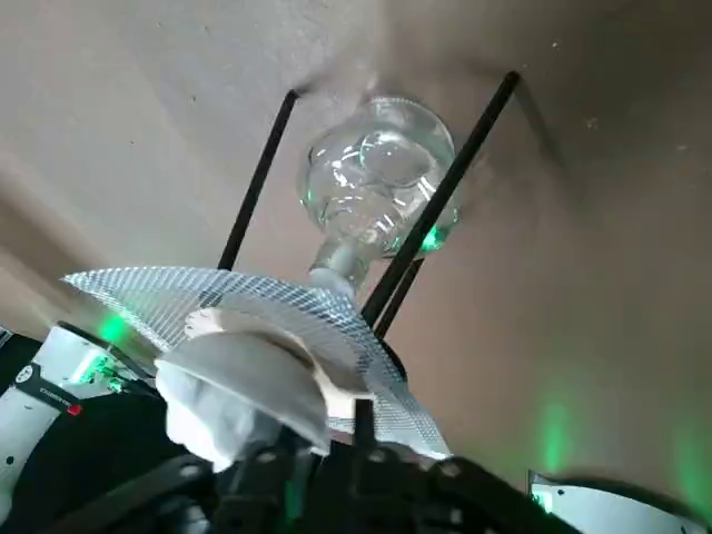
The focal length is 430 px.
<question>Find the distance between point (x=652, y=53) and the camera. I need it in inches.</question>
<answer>5.9 in</answer>
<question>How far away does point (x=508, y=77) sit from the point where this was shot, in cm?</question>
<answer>17.2 cm</answer>
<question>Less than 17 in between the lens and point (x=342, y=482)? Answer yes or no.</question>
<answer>no</answer>
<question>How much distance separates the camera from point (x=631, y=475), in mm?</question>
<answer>450 mm</answer>
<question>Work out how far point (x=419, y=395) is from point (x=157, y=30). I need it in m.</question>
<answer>0.416 m</answer>
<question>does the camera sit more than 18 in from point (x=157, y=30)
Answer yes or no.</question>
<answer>no</answer>
